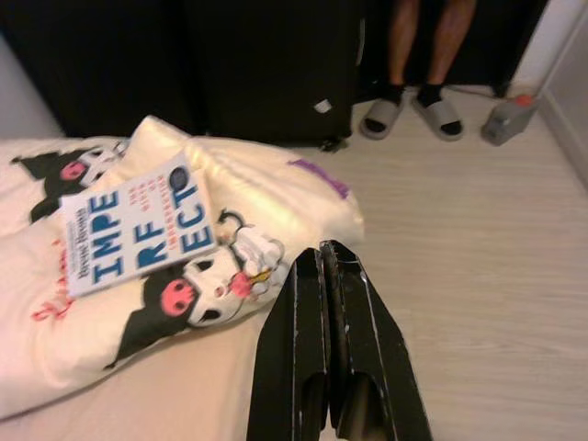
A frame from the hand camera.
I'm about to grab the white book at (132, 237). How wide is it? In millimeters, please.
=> 185 mm.
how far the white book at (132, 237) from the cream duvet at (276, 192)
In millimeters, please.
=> 186 mm.
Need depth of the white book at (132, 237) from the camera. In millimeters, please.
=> 462 mm.
